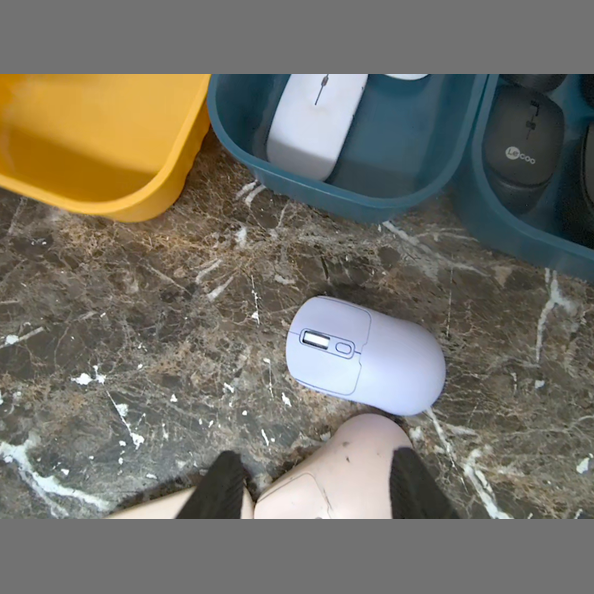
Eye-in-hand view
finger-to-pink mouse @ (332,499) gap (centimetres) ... 13.3
